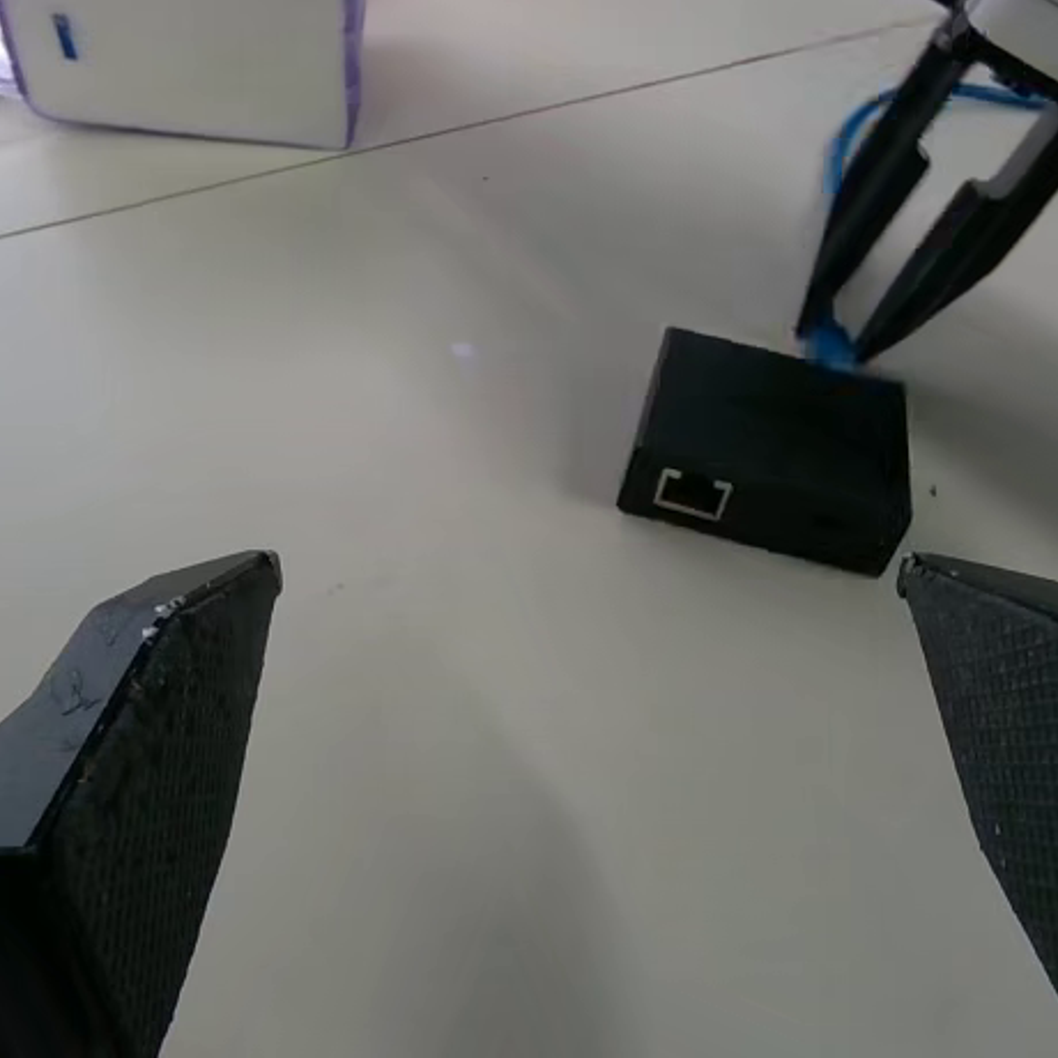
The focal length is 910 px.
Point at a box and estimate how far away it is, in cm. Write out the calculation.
Position in the image: (769, 451)
Edges: (643, 419), (908, 485)
Span in the image = sqrt((908 - 643)**2 + (485 - 419)**2) = 273 px
Physical span ~ 5.4 cm
Depth = focal length * physical span / span in the image = 910 * 5.4 / 273 = 18.0 cm
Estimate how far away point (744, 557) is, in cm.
17.7
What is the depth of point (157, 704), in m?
0.069
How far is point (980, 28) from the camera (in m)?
0.162
